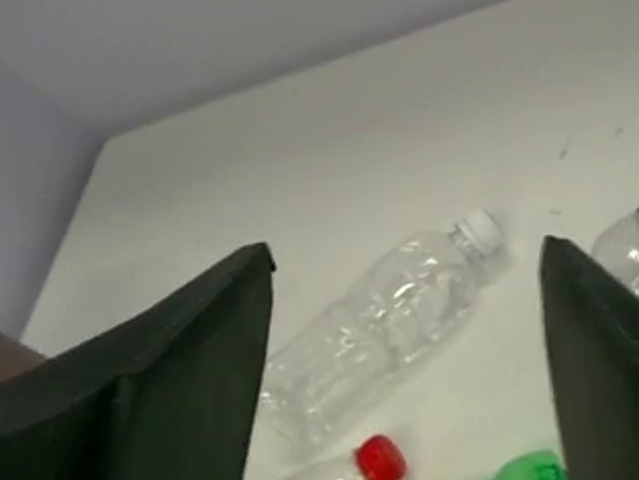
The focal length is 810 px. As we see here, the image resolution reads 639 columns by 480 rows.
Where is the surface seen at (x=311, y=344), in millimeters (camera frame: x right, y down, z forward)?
(-4, 75, 611)

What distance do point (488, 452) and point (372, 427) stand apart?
0.312ft

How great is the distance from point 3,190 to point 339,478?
62.7 centimetres

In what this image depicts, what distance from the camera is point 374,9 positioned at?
2.571ft

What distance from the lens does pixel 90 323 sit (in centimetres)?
86.6

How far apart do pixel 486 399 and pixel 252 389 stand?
0.415 meters

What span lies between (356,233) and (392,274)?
0.372 ft

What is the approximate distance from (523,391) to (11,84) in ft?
2.494

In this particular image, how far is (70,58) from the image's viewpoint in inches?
38.57

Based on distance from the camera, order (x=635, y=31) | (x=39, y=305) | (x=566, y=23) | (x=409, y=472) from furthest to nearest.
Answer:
(x=39, y=305) > (x=566, y=23) > (x=635, y=31) > (x=409, y=472)

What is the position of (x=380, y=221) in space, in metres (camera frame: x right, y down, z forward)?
(0.052, -0.016, 0.672)

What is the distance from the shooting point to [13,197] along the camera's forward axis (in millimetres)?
1000

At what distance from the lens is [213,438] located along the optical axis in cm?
11.7

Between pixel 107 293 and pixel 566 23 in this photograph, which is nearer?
pixel 566 23

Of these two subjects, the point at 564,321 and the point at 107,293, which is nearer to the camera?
the point at 564,321

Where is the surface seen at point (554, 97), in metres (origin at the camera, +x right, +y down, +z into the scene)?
(0.186, -0.113, 0.617)

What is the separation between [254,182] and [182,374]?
0.716 metres

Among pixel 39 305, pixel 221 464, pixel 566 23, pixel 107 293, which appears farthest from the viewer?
pixel 39 305

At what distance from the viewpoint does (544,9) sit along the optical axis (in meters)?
0.677

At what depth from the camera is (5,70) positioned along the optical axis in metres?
1.006

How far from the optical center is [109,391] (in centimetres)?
8.7

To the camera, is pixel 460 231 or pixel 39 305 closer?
pixel 460 231

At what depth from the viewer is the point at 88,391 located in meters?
0.087
